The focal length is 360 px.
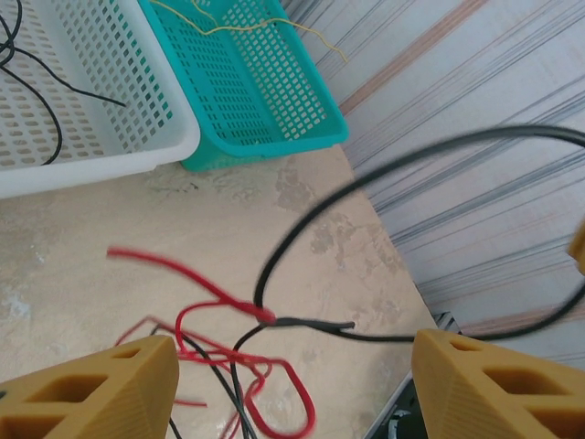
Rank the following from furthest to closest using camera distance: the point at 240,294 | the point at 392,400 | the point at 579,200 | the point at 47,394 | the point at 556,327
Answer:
the point at 556,327 > the point at 579,200 > the point at 392,400 > the point at 240,294 > the point at 47,394

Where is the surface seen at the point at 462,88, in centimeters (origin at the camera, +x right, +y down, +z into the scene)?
(30.4, -22.5, 61.8)

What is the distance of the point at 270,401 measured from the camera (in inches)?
15.19

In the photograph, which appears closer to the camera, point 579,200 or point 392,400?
point 392,400

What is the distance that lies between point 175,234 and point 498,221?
0.551 metres

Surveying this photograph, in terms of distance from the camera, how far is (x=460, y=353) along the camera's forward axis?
0.075 metres

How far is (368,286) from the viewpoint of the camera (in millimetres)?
582

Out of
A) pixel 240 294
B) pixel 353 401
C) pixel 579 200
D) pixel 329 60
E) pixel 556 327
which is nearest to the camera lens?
pixel 240 294

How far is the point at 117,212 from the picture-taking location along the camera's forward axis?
362 millimetres

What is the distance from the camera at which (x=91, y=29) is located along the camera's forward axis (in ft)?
1.221

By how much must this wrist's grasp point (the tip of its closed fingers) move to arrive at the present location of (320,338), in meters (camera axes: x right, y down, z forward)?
(0.041, 0.126, 0.375)

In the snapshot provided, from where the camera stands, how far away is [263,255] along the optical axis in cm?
46.6

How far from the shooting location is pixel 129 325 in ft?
1.069

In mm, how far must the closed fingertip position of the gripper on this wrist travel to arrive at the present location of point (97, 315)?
282

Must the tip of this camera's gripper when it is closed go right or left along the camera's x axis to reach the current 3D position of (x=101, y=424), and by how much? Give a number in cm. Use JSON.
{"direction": "left", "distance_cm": 3.3}

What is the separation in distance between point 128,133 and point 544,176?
2.028 feet

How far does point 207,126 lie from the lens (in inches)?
13.57

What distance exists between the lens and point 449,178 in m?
0.665

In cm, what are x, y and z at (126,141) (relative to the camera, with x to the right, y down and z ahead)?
(-17.1, -8.0, 37.3)

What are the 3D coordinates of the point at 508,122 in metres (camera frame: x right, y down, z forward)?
(0.366, -0.158, 0.588)

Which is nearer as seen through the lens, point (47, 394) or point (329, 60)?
point (47, 394)

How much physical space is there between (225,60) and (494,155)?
1.586ft

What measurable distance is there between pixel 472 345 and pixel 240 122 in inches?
19.92

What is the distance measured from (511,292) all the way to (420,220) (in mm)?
205

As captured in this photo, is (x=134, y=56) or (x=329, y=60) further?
(x=329, y=60)

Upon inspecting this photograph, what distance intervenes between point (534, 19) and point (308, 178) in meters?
0.420

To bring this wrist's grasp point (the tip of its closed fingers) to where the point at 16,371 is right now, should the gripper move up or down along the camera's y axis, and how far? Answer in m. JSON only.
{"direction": "down", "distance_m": 0.077}
